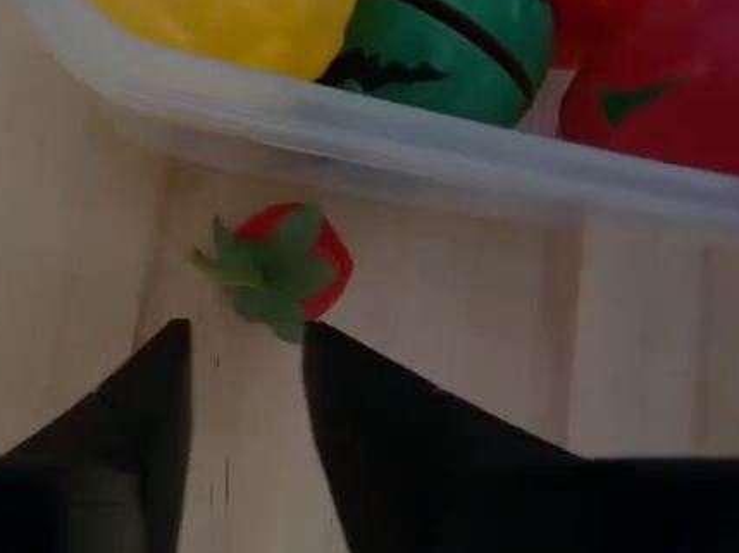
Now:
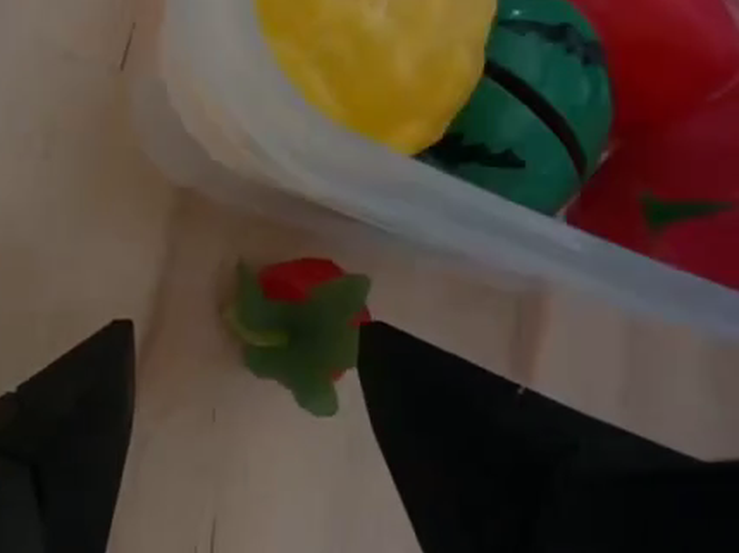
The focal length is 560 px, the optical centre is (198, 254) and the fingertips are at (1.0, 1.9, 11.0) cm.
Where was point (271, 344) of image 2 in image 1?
[245, 284]
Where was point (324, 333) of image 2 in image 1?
[289, 267]
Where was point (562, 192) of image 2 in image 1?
[506, 100]
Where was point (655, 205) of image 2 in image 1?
[611, 97]
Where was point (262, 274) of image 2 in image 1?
[241, 226]
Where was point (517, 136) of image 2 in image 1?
[433, 49]
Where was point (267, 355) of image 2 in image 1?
[251, 300]
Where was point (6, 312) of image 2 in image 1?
[26, 283]
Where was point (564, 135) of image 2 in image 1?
[480, 39]
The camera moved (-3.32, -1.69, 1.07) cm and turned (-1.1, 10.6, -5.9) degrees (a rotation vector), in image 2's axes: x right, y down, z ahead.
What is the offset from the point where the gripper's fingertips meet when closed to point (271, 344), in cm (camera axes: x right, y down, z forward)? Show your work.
Match in image 1: (245, 284)
Lens distortion: small
With the camera's turn undone = (245, 284) rotated by (1.1, -10.6, 5.9) degrees = (138, 273)
Disparity in x = 138 - 271 = -133 px
Pixels from centre = 138 - 198 = -60 px
Depth = (focal length * move right - pixels from centre * move ahead) / disparity = (560 * (-3.32) - (-60) * 1.07) / (-133) = (-1859.2 - (-64.2)) / (-133) = -1795 / (-133) = 13.5 cm
Right of the camera = (x - centre x) * depth / focal length = (271 - 198) * 13.5 / 560 = 1.8 cm
Down from the camera = (y - centre y) * depth / focal length = (344 - 254) * 13.5 / 560 = 2.2 cm
From the fingertips = (right, down, depth) - fingertips = (1.8, 2.2, 13.5) - (1.0, 1.9, 11.0) = (0.8, 0.3, 2.5) cm
Would closing now pinch that exact spot? no
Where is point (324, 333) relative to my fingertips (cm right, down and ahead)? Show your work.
Match in image 1: (289, 267)
Lens distortion: small
With the camera's turn undone = (289, 267) rotated by (1.1, -10.6, 5.9) degrees = (184, 260)
Disparity in x = 184 - 324 = -140 px
Pixels from centre = 184 - 198 = -14 px
Depth = (focal length * move right - pixels from centre * move ahead) / disparity = (560 * (-3.32) - (-14) * 1.07) / (-140) = (-1859.2 - (-14.98)) / (-140) = -1844.22 / (-140) = 13.2 cm
Right of the camera = (x - centre x) * depth / focal length = (324 - 198) * 13.2 / 560 = 3.0 cm
Down from the camera = (y - centre y) * depth / focal length = (333 - 254) * 13.2 / 560 = 1.9 cm
From the fingertips = (right, down, depth) - fingertips = (3.0, 1.9, 13.2) - (1.0, 1.9, 11.0) = (2.0, 0.0, 2.2) cm
Would closing now pinch that exact spot? no
